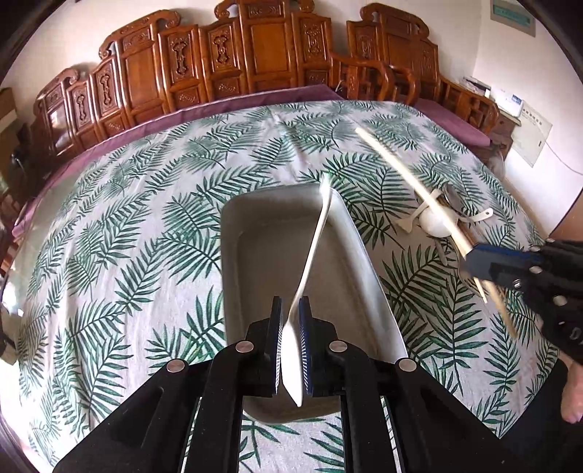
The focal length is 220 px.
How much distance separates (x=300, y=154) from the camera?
1.188ft

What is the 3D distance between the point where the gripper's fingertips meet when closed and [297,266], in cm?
10.3

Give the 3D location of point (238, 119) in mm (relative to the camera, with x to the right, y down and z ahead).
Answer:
(-131, -317, 476)

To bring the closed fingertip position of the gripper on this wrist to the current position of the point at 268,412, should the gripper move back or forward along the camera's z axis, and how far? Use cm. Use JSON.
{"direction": "forward", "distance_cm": 1.9}

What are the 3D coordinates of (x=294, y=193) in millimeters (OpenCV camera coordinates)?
(3, -58, 236)

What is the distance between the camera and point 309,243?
0.25 m

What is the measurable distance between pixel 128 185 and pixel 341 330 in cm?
44.7

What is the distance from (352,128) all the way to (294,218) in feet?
1.04

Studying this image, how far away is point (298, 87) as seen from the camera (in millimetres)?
983

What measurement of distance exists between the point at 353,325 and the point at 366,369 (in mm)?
137

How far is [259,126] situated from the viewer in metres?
0.44

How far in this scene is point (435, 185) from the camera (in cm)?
32.2

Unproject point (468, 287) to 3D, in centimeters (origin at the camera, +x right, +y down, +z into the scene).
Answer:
(21.9, 4.9, 21.0)

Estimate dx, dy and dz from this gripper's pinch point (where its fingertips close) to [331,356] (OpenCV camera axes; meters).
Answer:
(0.015, 0.005, -0.056)

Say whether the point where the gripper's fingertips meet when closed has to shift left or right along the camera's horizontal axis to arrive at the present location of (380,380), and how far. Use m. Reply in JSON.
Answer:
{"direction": "right", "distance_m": 0.032}

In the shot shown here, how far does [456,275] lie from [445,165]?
274 millimetres

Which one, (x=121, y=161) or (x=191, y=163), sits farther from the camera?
(x=121, y=161)

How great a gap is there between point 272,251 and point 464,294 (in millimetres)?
236

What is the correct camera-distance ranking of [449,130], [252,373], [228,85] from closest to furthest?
[252,373]
[449,130]
[228,85]

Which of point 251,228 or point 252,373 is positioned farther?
point 251,228

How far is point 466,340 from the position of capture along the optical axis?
6.85 inches

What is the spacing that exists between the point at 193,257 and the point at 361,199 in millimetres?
231

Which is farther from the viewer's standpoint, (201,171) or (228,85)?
(228,85)

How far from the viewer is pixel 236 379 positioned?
0.06 metres

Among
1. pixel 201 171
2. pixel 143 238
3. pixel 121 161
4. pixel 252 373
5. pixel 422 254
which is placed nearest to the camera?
pixel 252 373

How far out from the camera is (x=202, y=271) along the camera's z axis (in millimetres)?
234

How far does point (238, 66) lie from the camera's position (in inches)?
33.24
